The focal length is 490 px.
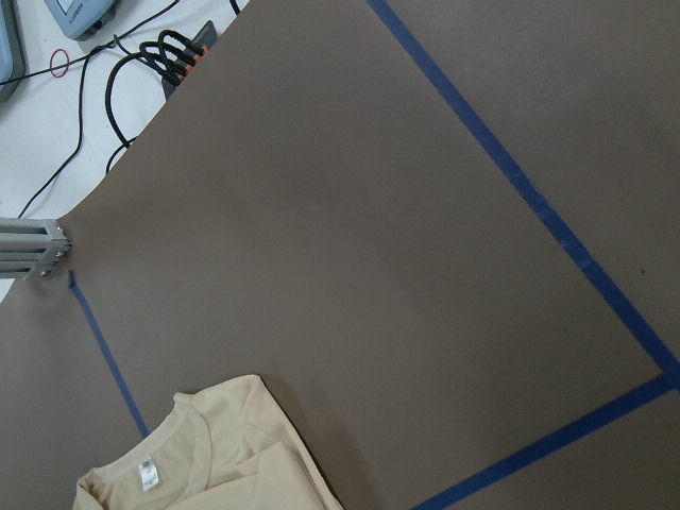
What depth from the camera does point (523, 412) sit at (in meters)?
0.313

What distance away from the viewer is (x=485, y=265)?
0.324 metres

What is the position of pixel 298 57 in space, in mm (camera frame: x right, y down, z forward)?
(-34, -155, 389)

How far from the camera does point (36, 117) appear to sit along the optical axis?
0.709 meters

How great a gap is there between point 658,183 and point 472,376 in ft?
0.528

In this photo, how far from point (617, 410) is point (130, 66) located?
60.7 centimetres

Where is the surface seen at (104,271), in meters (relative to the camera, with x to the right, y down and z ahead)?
(-0.237, 0.018, 0.492)

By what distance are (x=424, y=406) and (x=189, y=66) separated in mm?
420

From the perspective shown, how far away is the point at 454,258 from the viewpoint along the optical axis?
13.11 inches

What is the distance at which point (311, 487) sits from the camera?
36.7 centimetres

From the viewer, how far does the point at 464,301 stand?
0.329 m

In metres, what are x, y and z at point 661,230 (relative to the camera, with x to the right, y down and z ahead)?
(0.182, -0.013, 0.279)

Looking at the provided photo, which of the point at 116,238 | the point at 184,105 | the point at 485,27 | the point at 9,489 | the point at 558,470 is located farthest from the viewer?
the point at 9,489

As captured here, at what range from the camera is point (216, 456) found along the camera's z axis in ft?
1.384

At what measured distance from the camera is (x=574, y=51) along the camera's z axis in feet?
0.981

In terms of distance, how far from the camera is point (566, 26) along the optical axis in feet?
0.987

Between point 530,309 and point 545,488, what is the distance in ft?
0.366

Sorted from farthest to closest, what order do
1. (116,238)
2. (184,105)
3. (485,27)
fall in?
(116,238) → (184,105) → (485,27)

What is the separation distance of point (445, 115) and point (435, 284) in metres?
0.116

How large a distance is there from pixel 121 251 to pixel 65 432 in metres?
0.213

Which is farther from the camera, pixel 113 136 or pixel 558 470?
pixel 113 136

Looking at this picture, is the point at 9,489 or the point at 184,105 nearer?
the point at 184,105

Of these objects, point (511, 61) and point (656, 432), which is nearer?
point (656, 432)
